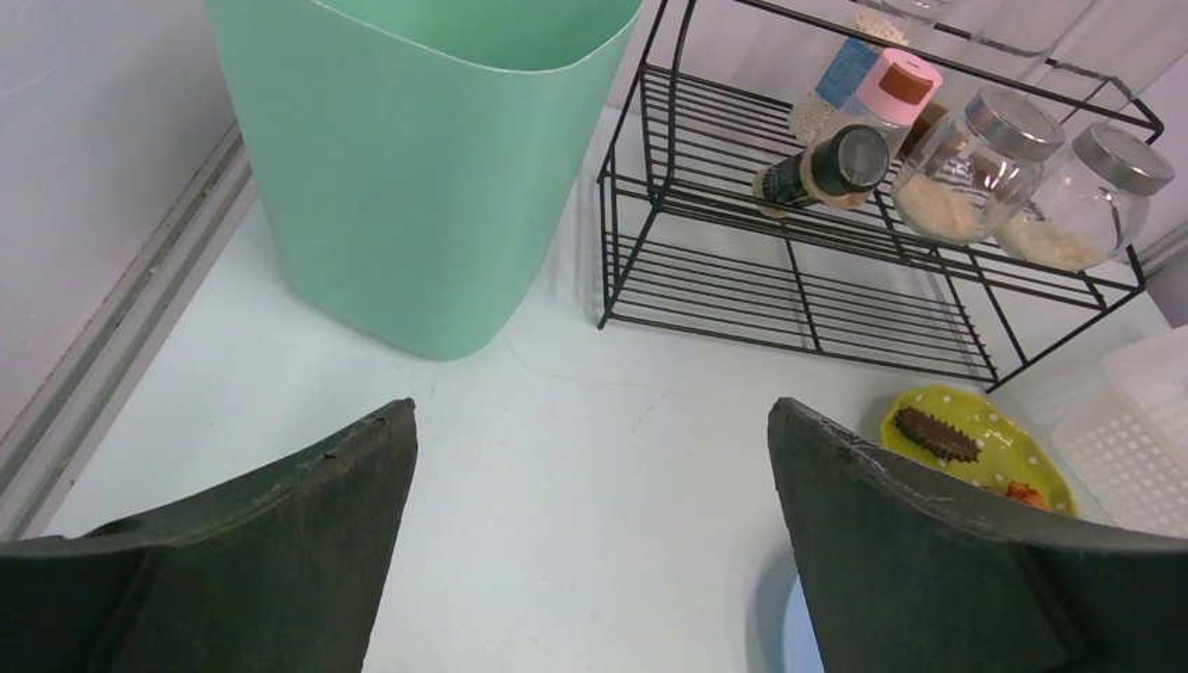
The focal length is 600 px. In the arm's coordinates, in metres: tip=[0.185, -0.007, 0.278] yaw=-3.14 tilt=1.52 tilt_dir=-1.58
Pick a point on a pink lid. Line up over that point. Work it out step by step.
Pink lid: at (901, 83)
Going straight down, the gripper lands at: (477, 633)
Error right in the picture ≈ 0.225 m
Error up in the picture ≈ 0.310 m
Picture right, in the arm's axes = (cos(yaw), sin(yaw)) = (cos(-3.14), sin(-3.14)) = (-1.000, -0.002)
Picture up, in the arm's axes = (-sin(yaw), cos(yaw)) = (0.002, -1.000)
Move = error right × picture right + error up × picture up = 0.225 × (-1.000, -0.002) + 0.310 × (0.002, -1.000) = (-0.224, -0.310) m
New position = tip + move = (0.185, -0.007) + (-0.224, -0.310) = (-0.039, -0.317) m
Length of the move = √((-0.224)² + (-0.310)²) = 0.382 m
Already lined up (within 0.02 m)? 0.382 ≥ 0.02, so no
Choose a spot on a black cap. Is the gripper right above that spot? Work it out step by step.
Black cap: at (852, 160)
Going straight down, the gripper lands at: (477, 633)
Error right in the picture ≈ 0.171 m
Error up in the picture ≈ 0.225 m
Picture right, in the arm's axes = (cos(yaw), sin(yaw)) = (cos(-3.14), sin(-3.14)) = (-1.000, -0.002)
Picture up, in the arm's axes = (-sin(yaw), cos(yaw)) = (0.002, -1.000)
Move = error right × picture right + error up × picture up = 0.171 × (-1.000, -0.002) + 0.225 × (0.002, -1.000) = (-0.171, -0.225) m
New position = tip + move = (0.185, -0.007) + (-0.171, -0.225) = (0.014, -0.232) m
Length of the move = √((-0.171)² + (-0.225)²) = 0.283 m
Lined up (within 0.02 m)? 0.283 ≥ 0.02, so no
